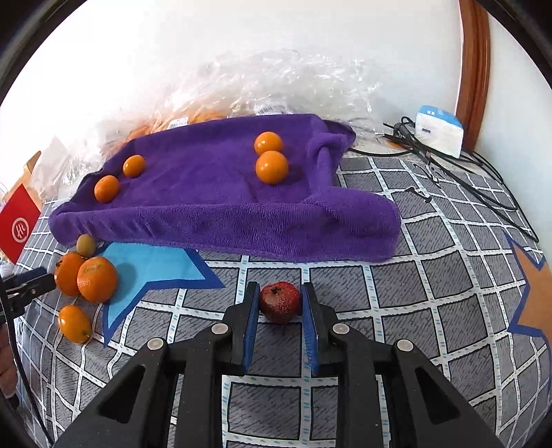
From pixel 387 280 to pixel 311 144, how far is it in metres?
0.140

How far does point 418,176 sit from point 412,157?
0.055 meters

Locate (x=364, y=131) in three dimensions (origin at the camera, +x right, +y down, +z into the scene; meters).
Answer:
(0.133, -0.163, 0.287)

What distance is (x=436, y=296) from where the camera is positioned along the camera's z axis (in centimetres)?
11.1

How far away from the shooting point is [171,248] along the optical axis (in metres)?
0.161

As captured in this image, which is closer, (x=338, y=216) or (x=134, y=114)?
(x=338, y=216)

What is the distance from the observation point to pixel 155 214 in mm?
139

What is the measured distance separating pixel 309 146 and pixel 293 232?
10.3 cm

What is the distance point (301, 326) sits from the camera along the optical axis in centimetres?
11.5

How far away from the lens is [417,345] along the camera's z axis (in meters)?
0.093

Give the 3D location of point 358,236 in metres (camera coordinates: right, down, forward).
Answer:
(0.051, 0.001, 0.133)

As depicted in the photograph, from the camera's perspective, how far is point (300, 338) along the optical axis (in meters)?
0.110

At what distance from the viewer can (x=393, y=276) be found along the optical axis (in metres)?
0.128

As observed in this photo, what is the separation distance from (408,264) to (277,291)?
0.097 m

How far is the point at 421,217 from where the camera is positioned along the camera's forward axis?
0.509 ft

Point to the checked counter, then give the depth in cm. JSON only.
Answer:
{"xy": [431, 293], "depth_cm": 11.3}

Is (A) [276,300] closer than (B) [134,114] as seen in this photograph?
Yes

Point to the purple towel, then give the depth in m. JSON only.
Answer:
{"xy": [214, 193], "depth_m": 0.198}

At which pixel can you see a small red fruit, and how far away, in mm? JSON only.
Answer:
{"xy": [279, 302], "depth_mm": 104}

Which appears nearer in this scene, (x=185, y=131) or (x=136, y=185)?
(x=136, y=185)
